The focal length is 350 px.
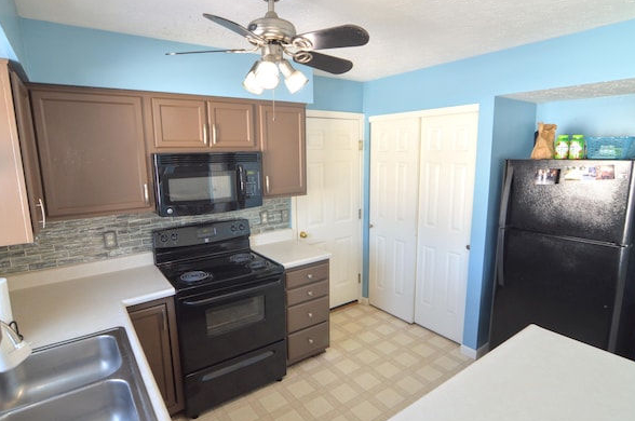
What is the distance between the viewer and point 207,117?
2341 millimetres

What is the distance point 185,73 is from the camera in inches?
87.2

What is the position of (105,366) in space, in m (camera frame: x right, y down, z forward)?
(-0.92, 0.68, 1.53)

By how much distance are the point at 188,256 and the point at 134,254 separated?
0.34m

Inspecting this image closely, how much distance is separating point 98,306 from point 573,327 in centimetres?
280

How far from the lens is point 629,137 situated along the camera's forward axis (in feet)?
7.11

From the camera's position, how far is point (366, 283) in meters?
3.80

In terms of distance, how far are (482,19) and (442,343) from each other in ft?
8.07

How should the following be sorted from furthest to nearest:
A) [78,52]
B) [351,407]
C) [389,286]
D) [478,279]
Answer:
1. [389,286]
2. [478,279]
3. [351,407]
4. [78,52]

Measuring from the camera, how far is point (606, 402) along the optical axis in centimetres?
106

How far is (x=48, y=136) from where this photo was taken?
189cm

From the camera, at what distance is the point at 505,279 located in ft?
8.41

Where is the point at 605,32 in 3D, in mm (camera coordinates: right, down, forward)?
(1616, -997, 2005)

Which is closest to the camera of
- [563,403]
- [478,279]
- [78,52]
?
[563,403]

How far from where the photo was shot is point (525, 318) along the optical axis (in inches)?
98.0

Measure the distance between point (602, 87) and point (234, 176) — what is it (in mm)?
2397

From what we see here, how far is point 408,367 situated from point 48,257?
8.43 ft

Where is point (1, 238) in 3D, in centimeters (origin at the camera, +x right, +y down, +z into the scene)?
(-132, 12, 149)

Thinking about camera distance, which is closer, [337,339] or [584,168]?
[584,168]

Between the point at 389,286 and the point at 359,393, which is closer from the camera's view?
the point at 359,393

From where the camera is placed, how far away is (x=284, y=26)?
4.38 feet

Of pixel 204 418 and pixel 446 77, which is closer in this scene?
pixel 204 418

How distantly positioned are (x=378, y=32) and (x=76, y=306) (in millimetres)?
2220
